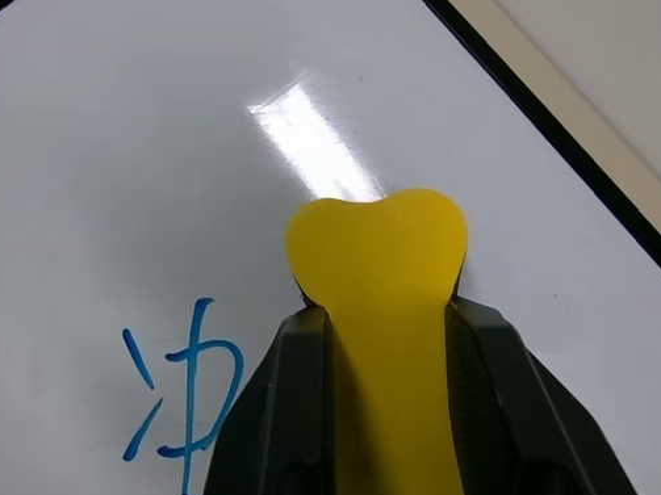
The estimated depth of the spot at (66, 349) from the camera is 135 mm.
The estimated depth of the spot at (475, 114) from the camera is 121 mm.
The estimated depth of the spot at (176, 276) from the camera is 133 mm.
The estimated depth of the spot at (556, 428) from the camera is 63 mm.
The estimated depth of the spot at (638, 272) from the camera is 108 mm.
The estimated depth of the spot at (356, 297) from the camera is 95 mm.
